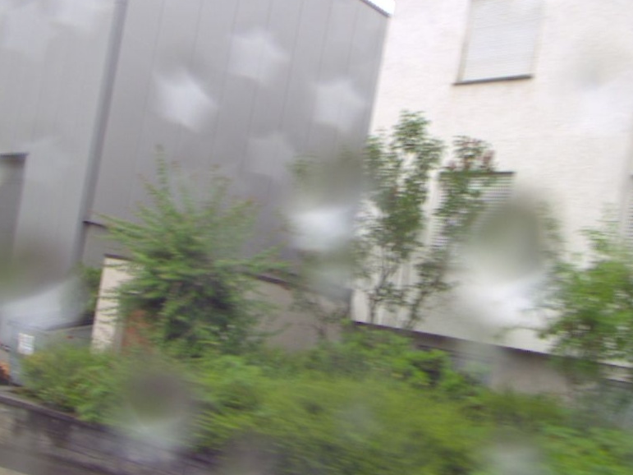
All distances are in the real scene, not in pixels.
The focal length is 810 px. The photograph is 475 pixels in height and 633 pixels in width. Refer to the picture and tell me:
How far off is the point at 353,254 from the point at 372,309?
81 cm

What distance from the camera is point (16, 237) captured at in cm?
1912

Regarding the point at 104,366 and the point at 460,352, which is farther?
the point at 460,352

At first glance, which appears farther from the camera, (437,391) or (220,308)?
(220,308)

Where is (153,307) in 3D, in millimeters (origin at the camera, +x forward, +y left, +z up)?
(9494, 1930, -799)

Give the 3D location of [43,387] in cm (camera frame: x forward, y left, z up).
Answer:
(816, 284, -149)

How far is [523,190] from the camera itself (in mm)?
11922

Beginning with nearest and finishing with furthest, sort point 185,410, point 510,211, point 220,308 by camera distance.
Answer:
point 185,410
point 220,308
point 510,211

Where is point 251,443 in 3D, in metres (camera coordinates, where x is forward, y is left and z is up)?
(6.46, 0.53, -1.61)

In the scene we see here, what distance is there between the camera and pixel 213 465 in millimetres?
6684

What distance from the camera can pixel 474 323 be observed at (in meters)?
12.0

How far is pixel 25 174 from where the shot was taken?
19.2m

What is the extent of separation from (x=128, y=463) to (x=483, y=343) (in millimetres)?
6555

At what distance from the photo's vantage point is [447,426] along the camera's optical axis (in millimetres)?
6492

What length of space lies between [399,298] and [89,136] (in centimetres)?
943

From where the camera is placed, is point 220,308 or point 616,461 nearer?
point 616,461

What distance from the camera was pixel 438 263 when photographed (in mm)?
10637

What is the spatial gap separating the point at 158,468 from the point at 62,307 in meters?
10.4

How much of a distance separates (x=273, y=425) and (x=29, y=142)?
49.0 feet

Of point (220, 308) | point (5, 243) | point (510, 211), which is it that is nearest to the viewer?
point (220, 308)

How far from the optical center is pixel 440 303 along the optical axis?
12494mm

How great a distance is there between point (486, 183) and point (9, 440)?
6919mm

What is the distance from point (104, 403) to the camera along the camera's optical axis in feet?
24.9
